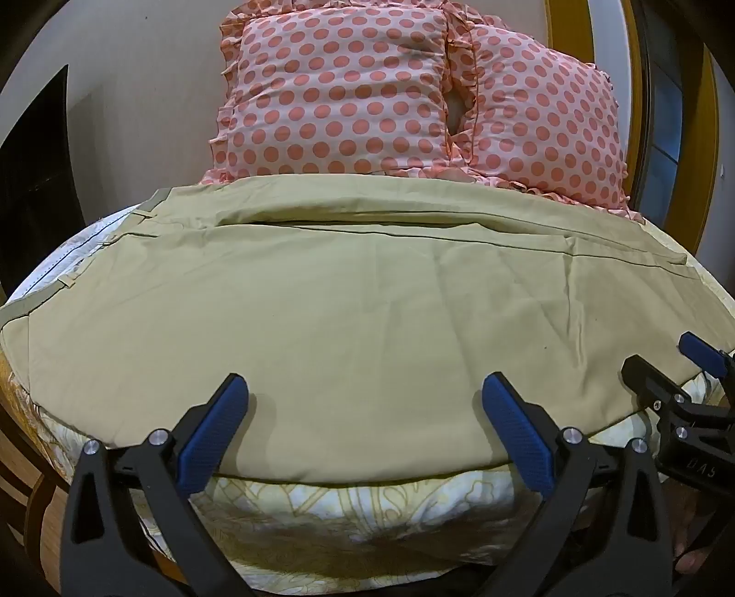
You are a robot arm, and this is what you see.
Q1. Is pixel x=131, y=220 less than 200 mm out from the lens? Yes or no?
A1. No.

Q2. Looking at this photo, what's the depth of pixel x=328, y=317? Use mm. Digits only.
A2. 150

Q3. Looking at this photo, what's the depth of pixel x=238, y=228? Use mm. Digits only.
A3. 230

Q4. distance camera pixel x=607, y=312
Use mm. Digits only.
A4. 148

